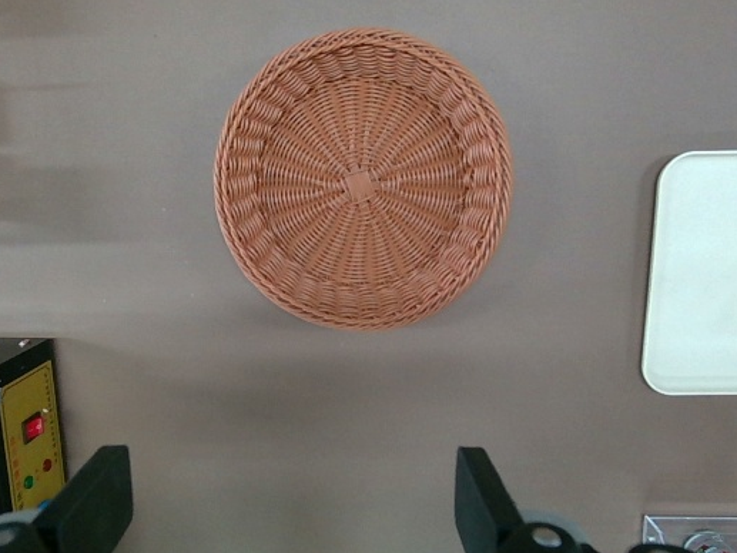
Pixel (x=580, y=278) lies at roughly sixty-two centimetres from the camera.
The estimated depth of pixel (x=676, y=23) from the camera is fifty-seven centimetres.
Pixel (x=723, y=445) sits sixty-five centimetres from the camera.
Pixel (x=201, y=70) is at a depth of fifty-eight centimetres.
